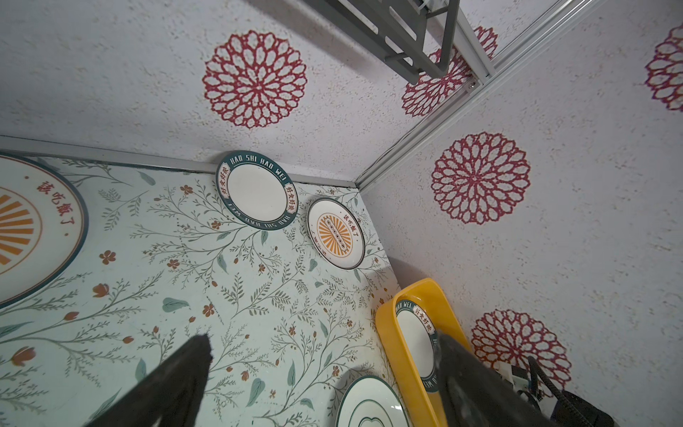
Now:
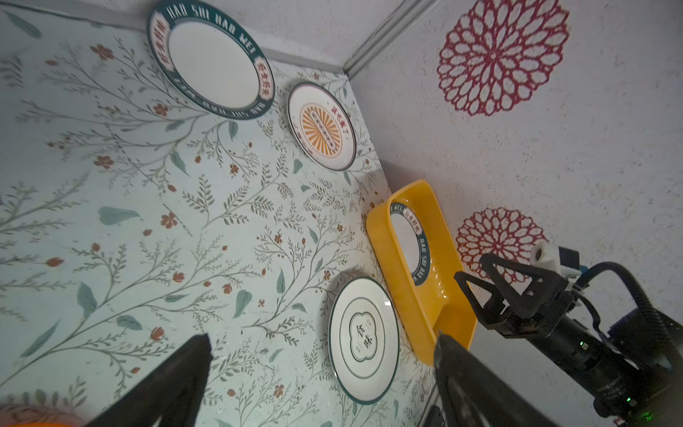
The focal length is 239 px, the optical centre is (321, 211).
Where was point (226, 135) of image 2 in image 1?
[258, 241]
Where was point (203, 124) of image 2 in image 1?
[243, 233]
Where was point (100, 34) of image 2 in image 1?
[187, 178]
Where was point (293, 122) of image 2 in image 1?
[311, 229]
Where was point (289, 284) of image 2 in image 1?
[299, 377]
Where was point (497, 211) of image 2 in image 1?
[506, 313]
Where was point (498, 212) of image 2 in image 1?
[508, 315]
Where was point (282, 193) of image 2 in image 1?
[298, 289]
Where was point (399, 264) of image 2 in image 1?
[408, 365]
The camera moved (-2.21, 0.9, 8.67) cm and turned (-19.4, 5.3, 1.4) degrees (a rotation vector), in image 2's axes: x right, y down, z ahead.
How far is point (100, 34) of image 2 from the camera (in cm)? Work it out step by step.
Same point in image 1: (187, 178)
Lens distortion: small, but non-square pixels can throw off triangulation
Depth ~ 27.7 cm
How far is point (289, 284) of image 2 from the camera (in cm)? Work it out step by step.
Same point in image 1: (299, 377)
Lens distortion: small, but non-square pixels can throw off triangulation
Depth ~ 35.3 cm
